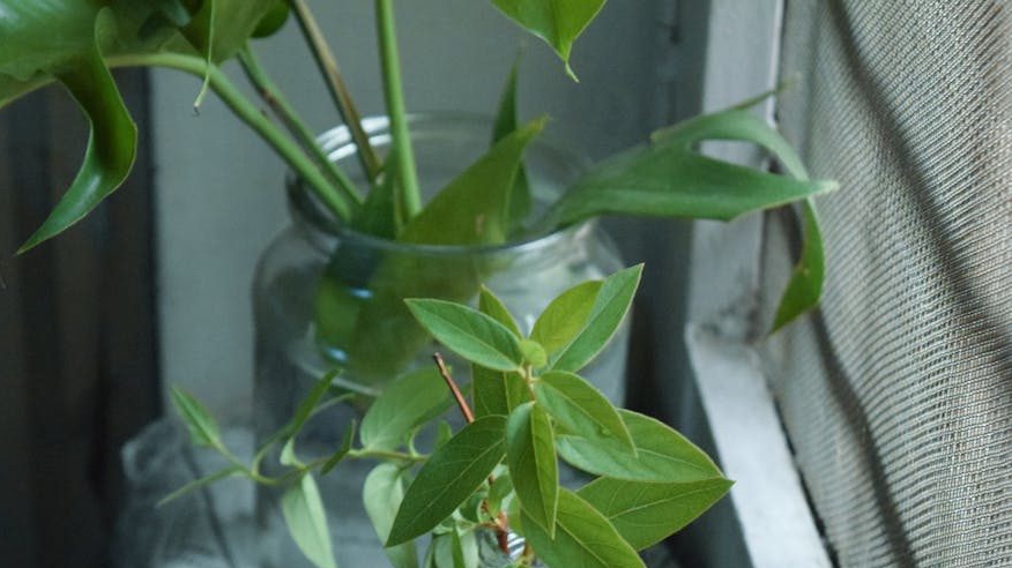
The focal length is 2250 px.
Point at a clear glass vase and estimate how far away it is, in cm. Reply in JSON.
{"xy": [378, 344], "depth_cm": 85.8}
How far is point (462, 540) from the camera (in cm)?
69.7
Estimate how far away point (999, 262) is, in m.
0.687
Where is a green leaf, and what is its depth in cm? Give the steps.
Pixel: (681, 180)
Opposite edges: (562, 196), (834, 184)
Span in pixels = sqrt((834 - 562)^2 + (196 - 184)^2) = 272 px
Actual span ≈ 10.2 cm
Depth = focal length * actual span / span in pixels = 2250 * 10.2 / 272 = 84.4 cm
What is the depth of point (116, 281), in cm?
114.9
